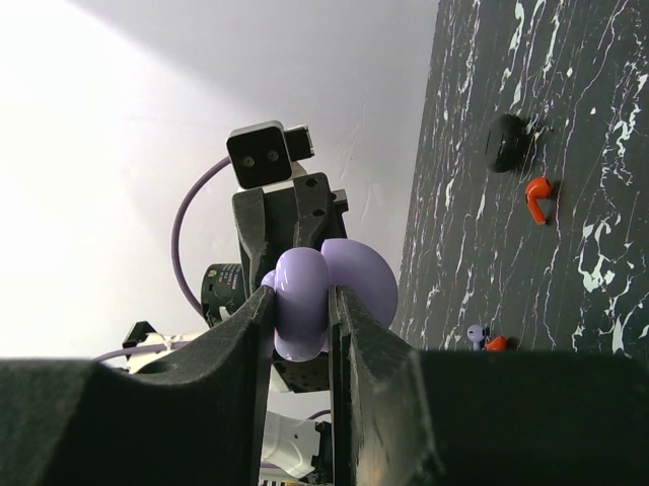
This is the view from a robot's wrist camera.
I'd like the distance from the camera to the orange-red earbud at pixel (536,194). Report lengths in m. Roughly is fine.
0.28 m
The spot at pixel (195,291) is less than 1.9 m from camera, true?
yes
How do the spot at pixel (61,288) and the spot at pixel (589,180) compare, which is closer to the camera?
the spot at pixel (589,180)
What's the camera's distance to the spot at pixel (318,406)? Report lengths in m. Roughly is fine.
0.90 m
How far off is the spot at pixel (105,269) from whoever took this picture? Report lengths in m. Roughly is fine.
0.83 m
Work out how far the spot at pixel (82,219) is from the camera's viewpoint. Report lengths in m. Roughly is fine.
0.81 m
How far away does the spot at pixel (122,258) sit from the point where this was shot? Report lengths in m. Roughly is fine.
0.82 m
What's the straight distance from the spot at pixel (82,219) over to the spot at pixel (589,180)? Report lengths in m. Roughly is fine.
0.87 m
